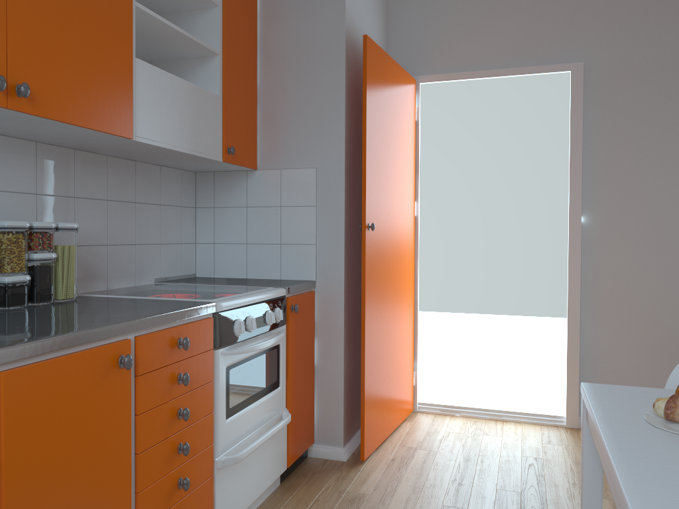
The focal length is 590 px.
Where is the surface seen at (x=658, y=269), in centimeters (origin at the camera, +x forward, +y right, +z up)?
(320, 183, -12)

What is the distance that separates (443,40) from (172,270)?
2.11 m

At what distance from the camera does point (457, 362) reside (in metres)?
10.0

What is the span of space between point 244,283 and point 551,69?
2.12 m

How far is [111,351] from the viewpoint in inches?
57.1

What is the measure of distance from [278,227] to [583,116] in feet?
6.05

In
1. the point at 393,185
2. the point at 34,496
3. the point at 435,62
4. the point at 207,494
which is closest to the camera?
the point at 34,496

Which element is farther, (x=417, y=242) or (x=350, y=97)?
(x=417, y=242)

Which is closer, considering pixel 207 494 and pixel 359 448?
pixel 207 494

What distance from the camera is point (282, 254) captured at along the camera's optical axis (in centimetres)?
292

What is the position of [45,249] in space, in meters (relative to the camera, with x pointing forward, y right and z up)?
(1.85, -0.87, 0.00)

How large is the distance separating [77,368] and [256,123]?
1849 millimetres

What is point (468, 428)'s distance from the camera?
331 cm

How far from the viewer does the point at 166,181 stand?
9.27 feet

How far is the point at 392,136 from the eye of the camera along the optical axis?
313cm

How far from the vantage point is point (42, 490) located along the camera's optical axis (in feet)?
4.10

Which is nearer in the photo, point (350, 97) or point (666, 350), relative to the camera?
point (350, 97)

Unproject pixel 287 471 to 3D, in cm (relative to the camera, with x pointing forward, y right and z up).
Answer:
(264, -15, -100)

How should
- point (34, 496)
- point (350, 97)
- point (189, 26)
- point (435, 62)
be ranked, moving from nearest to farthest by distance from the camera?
point (34, 496) → point (189, 26) → point (350, 97) → point (435, 62)

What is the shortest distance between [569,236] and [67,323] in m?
2.76

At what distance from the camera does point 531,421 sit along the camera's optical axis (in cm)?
340

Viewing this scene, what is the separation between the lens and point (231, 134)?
269 cm

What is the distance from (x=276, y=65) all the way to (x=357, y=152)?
59 cm
